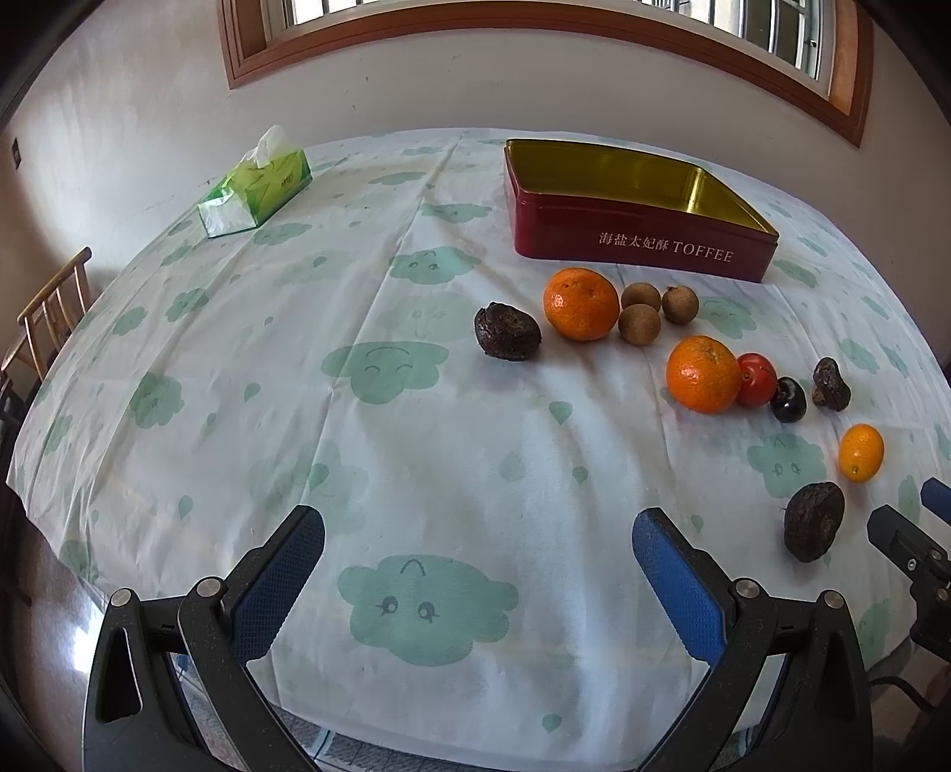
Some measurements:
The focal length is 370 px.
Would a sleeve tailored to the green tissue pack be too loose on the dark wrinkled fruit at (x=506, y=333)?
yes

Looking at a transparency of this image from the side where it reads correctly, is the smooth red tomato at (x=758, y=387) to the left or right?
right

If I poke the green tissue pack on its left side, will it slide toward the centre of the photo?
yes

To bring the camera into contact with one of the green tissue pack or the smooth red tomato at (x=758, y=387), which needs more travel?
the green tissue pack

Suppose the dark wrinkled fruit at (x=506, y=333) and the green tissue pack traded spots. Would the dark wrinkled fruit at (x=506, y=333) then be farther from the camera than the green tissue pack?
yes

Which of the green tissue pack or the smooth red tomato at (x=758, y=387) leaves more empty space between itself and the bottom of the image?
the green tissue pack

